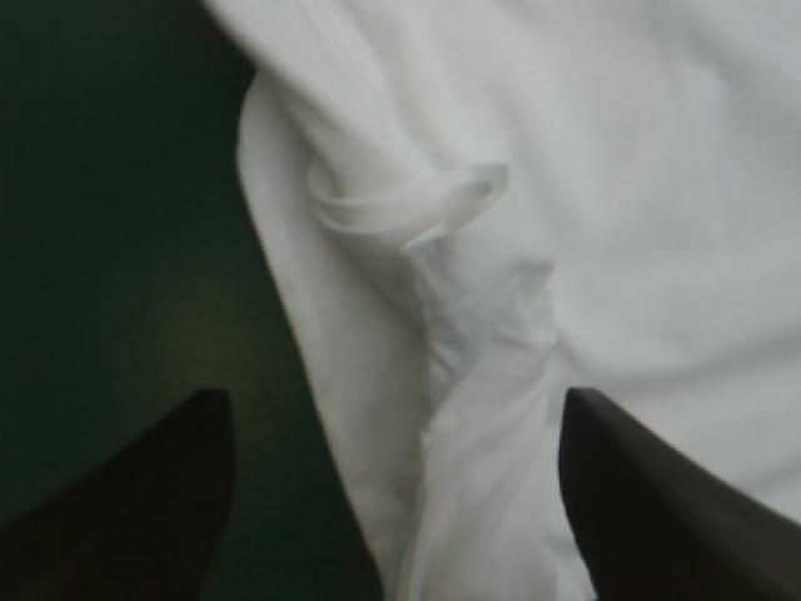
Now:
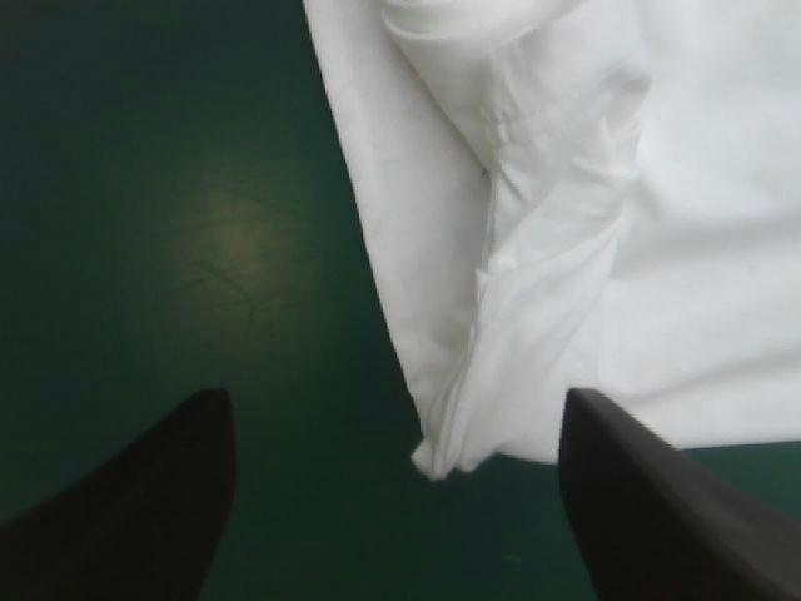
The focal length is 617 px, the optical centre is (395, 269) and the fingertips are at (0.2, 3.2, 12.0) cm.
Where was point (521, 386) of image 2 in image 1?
[472, 544]
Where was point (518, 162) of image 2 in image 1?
[444, 339]
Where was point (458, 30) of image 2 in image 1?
[378, 225]
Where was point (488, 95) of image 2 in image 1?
[410, 284]
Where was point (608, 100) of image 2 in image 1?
[519, 281]
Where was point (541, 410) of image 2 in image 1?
[494, 567]
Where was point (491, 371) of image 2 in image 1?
[442, 529]
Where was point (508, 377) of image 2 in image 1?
[459, 535]
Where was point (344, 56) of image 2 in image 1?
[284, 234]
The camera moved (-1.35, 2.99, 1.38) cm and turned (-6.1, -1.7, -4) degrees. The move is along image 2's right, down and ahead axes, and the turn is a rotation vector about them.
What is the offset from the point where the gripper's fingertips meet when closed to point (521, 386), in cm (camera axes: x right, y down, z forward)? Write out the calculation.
In image 1: (472, 544)
Lens distortion: small
Without the rotation = (472, 544) rotated by (6.1, 1.7, 4) degrees = (471, 474)
Parallax in y = 474 − 386 = 88 px
Pixels from centre = 474 − 269 = 205 px
Depth = (focal length × move down − pixels from centre × move ahead) ÷ parallax = (617 × 2.99 − 205 × 1.38) ÷ 88 = (1844.83 − 282.9) ÷ 88 = 1561.93 ÷ 88 = 17.7 cm
Right of the camera = (x − centre x) × depth ÷ focal length = (521 − 395) × 17.7 ÷ 617 = 3.6 cm
Down from the camera = (y − centre y) × depth ÷ focal length = (386 − 269) × 17.7 ÷ 617 = 3.4 cm
Offset = (right, down, depth) − fingertips = (3.6, 3.4, 17.7) − (0.2, 3.2, 12.0) = (3.4, 0.2, 5.7) cm
Is that point where the fingertips would close? no
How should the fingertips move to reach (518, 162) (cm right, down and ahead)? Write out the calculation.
In image 1: (444, 339)
Lens distortion: small
Without the rotation = (444, 339) rotated by (6.1, 1.7, 4) degrees = (459, 277)
Parallax in y = 277 − 162 = 115 px
Pixels from centre = 277 − 269 = 8 px
Depth = (focal length × move down − pixels from centre × move ahead) ÷ parallax = (617 × 2.99 − 8 × 1.38) ÷ 115 = (1844.83 − 11.04) ÷ 115 = 1833.79 ÷ 115 = 15.9 cm
Right of the camera = (x − centre x) × depth ÷ focal length = (518 − 395) × 15.9 ÷ 617 = 3.2 cm
Down from the camera = (y − centre y) × depth ÷ focal length = (162 − 269) × 15.9 ÷ 617 = -2.8 cm
Offset = (right, down, depth) − fingertips = (3.2, -2.8, 15.9) − (0.2, 3.2, 12.0) = (3.0, -6.0, 3.9) cm
Is that point where the fingertips would close? no
